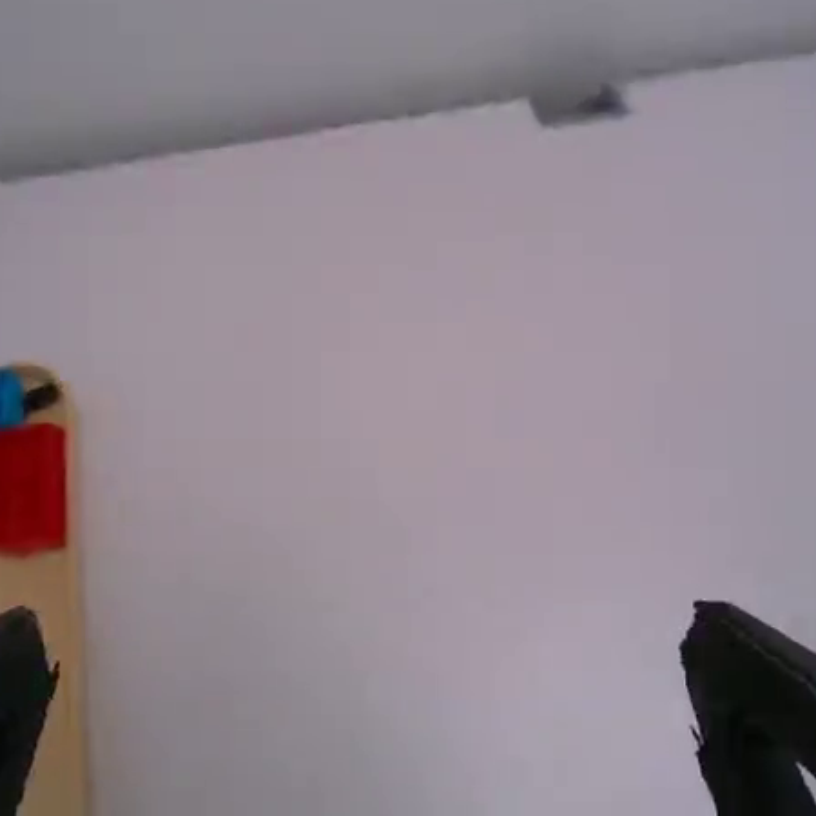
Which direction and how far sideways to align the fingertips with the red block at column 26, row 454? Left: 7.0 inches
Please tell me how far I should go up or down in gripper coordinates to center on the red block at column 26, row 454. Down: 4.7 inches
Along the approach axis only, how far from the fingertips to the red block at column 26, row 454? Approx. 9.6 inches
